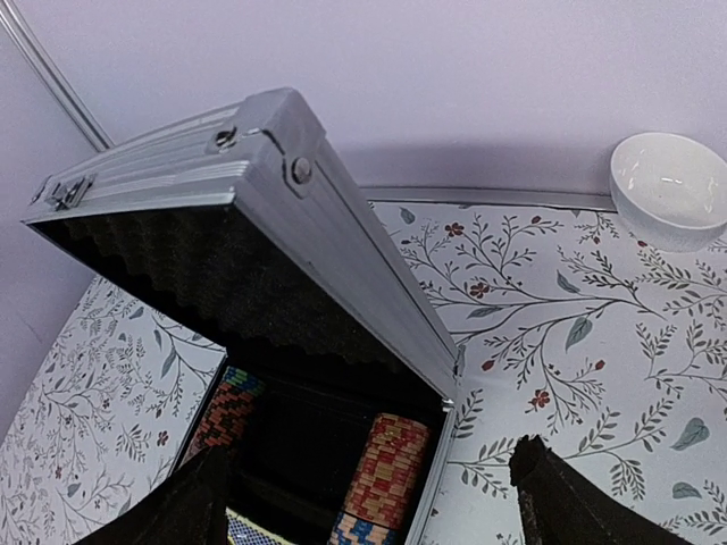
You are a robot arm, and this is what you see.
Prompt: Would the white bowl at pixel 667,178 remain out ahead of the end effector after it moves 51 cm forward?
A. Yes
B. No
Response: B. No

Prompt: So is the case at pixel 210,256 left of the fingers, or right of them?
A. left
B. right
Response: A. left

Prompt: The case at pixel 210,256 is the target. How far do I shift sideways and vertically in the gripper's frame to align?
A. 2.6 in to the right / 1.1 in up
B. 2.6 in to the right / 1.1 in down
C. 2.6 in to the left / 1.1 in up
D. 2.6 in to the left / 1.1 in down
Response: C. 2.6 in to the left / 1.1 in up

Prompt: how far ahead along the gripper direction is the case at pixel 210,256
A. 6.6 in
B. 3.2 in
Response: B. 3.2 in

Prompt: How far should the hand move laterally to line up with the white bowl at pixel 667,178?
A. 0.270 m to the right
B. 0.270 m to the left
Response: A. 0.270 m to the right

